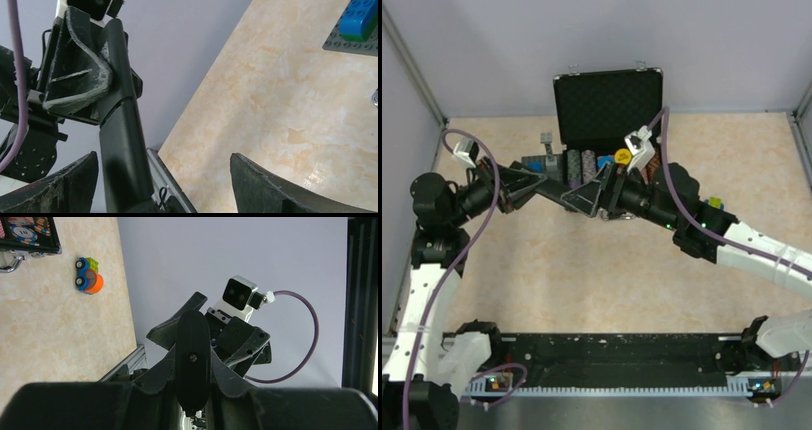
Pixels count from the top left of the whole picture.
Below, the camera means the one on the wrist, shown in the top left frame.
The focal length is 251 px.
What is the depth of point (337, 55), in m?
0.42
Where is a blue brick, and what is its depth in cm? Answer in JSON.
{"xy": [365, 10], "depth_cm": 36.3}
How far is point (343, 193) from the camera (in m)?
0.35
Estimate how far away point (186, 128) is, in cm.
67.6
